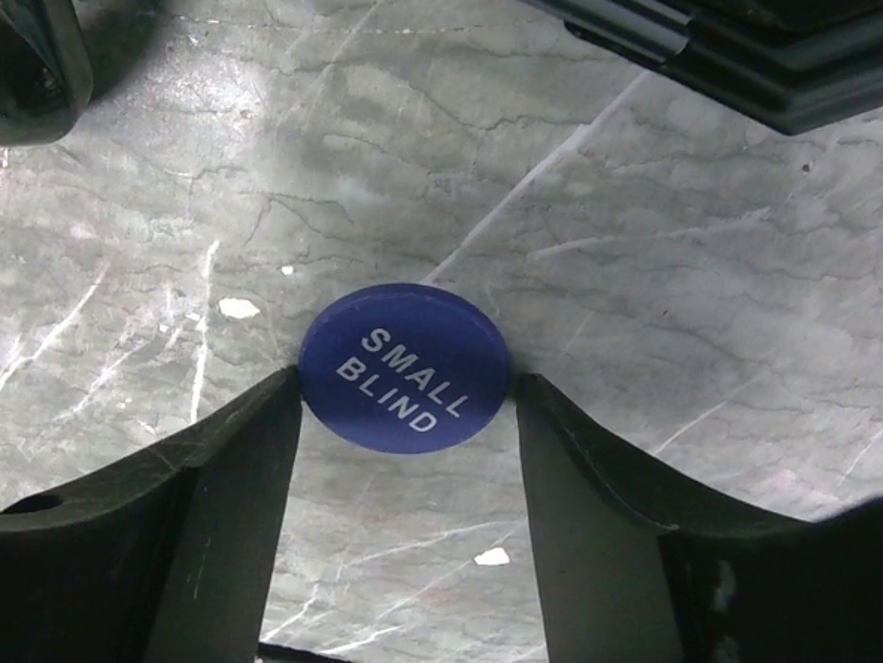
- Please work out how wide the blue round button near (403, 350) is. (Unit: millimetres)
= 48
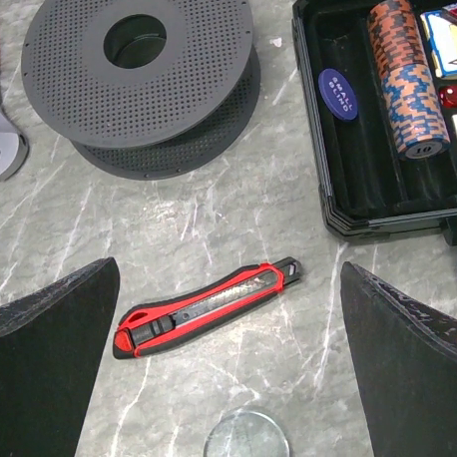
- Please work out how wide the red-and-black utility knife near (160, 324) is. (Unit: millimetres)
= 33
